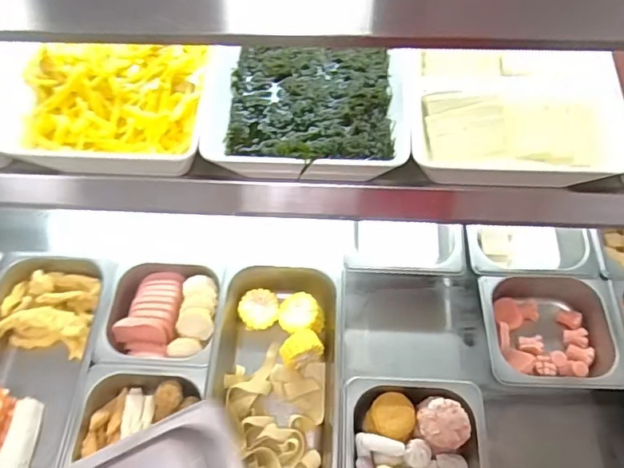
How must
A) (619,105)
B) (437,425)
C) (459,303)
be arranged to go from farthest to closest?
1. (459,303)
2. (437,425)
3. (619,105)

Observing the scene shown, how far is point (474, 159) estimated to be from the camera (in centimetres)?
53.5

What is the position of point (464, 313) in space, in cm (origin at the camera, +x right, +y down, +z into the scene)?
(24.5, 12.8, 82.3)

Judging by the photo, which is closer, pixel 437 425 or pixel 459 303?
pixel 437 425

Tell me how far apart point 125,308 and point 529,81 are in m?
0.606

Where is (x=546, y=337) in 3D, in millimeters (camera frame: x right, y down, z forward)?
(357, 157, 779)

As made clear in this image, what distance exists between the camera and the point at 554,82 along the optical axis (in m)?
0.555

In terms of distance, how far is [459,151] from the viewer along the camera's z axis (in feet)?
1.756

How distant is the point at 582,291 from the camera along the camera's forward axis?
2.409ft

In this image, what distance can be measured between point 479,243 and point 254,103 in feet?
1.406

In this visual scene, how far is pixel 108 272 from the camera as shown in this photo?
0.746 metres

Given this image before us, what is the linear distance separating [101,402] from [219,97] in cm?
43.0

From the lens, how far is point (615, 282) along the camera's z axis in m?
0.728

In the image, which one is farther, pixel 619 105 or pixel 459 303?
pixel 459 303

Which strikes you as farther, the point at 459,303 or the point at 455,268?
the point at 459,303

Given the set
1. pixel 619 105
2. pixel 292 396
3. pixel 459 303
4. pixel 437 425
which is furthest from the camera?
pixel 459 303

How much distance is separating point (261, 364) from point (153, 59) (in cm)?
43.5

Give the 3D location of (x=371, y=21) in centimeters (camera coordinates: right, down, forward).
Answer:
(22.2, -79.1, 189.2)

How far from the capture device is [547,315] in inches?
31.02

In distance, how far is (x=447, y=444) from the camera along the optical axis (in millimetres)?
612

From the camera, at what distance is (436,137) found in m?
0.536

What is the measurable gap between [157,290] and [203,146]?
337 mm

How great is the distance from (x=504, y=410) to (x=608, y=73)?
44.1cm
